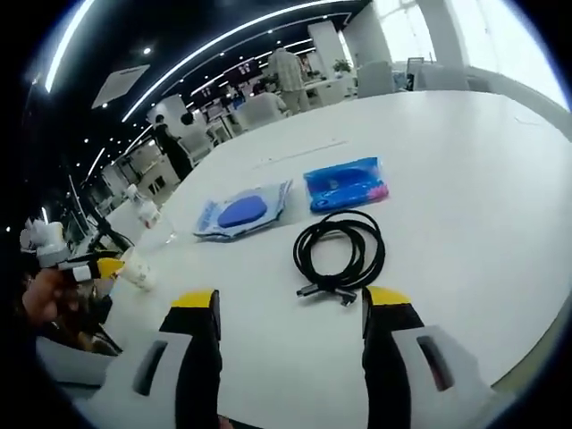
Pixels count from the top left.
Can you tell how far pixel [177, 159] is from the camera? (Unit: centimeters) Somewhere near 299.9 cm.
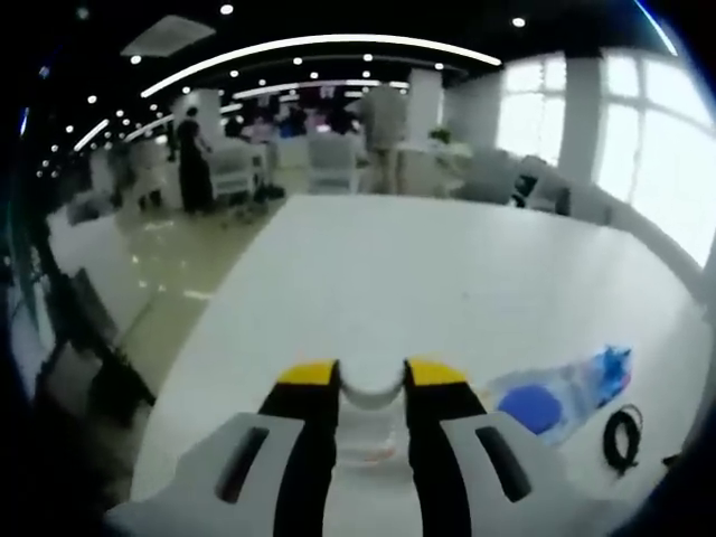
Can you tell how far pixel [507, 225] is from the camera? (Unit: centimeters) Somewhere near 72.2 cm.
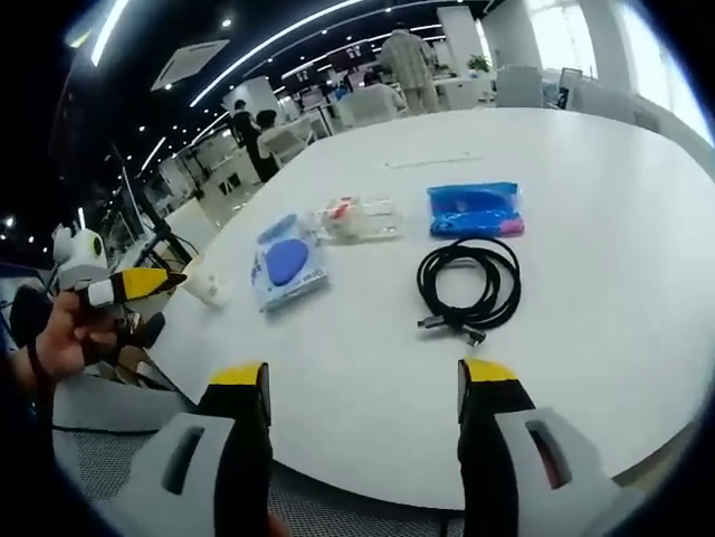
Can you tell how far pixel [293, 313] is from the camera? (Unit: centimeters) Somewhere near 29.3 cm.
